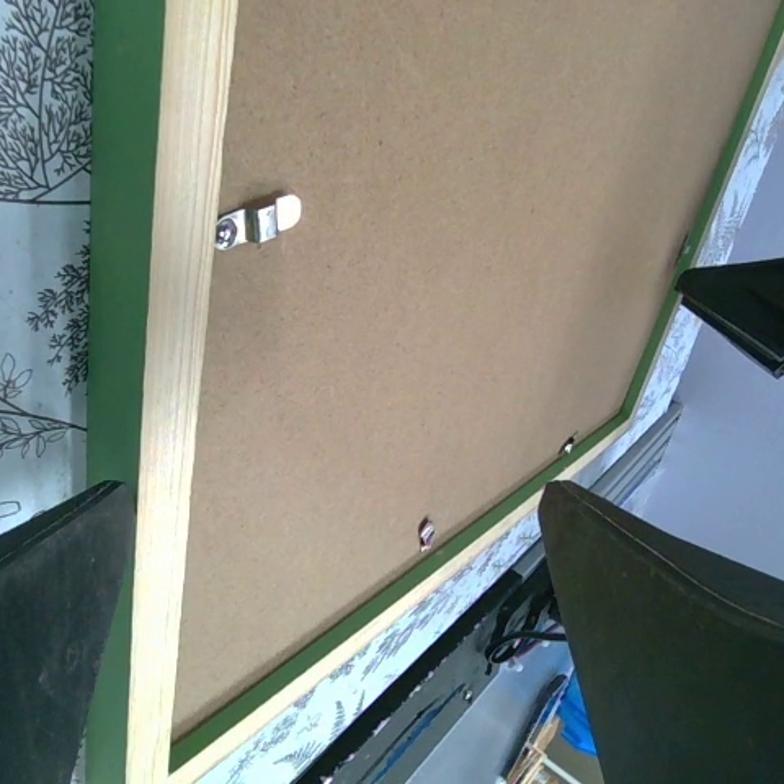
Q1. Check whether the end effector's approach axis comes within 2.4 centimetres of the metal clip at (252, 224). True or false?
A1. False.

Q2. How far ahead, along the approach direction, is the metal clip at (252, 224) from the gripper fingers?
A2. 4.8 centimetres.

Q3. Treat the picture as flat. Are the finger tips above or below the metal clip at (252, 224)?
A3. Below.

